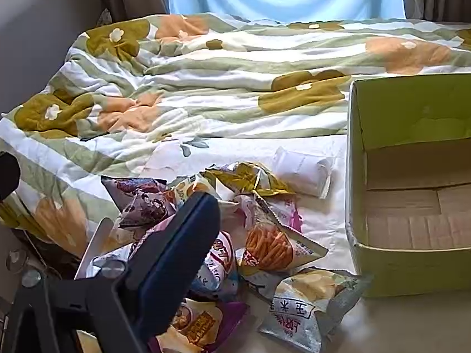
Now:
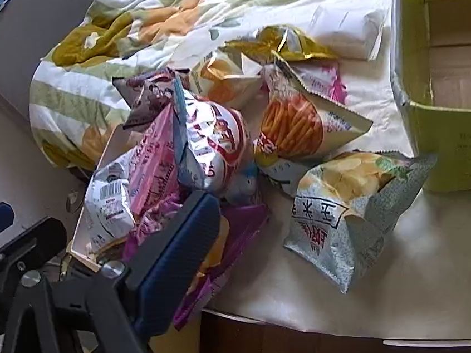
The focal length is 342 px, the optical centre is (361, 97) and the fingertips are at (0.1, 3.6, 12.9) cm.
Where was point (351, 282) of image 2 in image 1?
[319, 352]
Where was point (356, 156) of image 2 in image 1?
[316, 272]
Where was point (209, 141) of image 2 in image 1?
[213, 256]
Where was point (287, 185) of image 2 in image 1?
[263, 289]
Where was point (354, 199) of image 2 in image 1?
[318, 301]
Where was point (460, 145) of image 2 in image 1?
[388, 269]
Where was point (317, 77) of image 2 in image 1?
[281, 209]
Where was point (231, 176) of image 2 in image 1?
[224, 280]
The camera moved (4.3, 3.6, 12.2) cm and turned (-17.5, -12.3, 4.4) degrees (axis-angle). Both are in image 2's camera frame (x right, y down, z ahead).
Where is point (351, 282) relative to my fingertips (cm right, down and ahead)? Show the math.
In image 1: (319, 352)
Lens distortion: too large to triangulate
Depth by eye ≈ 18.5 cm
Right of the camera ≈ -0.6 cm
Down from the camera ≈ 11.1 cm
From the fingertips = (right, down, depth) − fingertips = (-0.6, 11.1, 18.5) − (0.1, 3.6, 12.9) = (-0.7, 7.5, 5.6) cm
If I closed now, would that point be between the fingertips? no
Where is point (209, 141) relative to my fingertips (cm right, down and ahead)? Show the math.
In image 1: (213, 256)
Lens distortion: too large to triangulate
Depth by eye ≈ 23.7 cm
Right of the camera ≈ -11.4 cm
Down from the camera ≈ 3.3 cm
From the fingertips = (right, down, depth) − fingertips = (-11.4, 3.3, 23.7) − (0.1, 3.6, 12.9) = (-11.5, -0.3, 10.8) cm
If I closed now, would that point be between the fingertips? no
